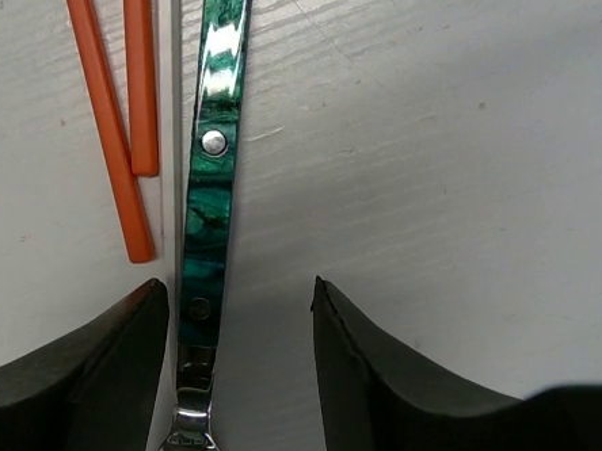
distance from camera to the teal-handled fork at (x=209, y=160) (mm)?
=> About 142 millimetres.
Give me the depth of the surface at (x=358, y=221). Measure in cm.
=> About 15.5 centimetres.
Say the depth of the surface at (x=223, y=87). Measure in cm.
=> About 13.9 centimetres.
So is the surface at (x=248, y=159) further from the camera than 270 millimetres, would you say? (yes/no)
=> No.
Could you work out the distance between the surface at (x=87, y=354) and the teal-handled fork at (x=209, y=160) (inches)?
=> About 2.7 inches.
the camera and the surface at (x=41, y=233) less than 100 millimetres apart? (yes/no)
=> No.
